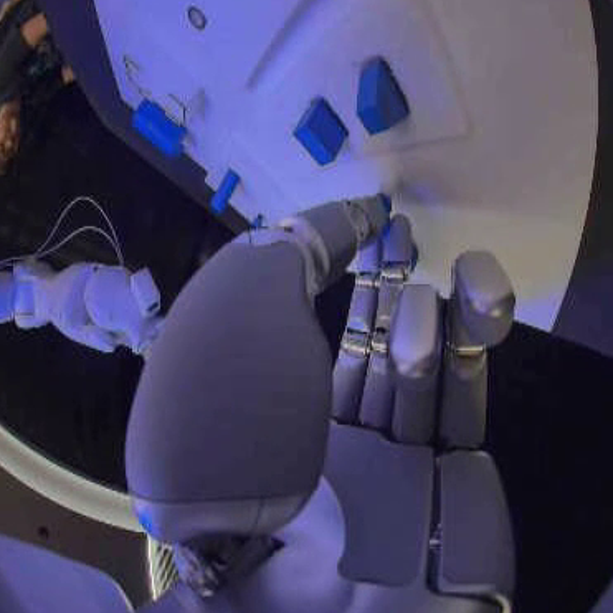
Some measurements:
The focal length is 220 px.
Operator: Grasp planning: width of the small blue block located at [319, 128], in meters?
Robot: 0.023 meters
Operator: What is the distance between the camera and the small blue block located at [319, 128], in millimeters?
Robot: 98 millimeters
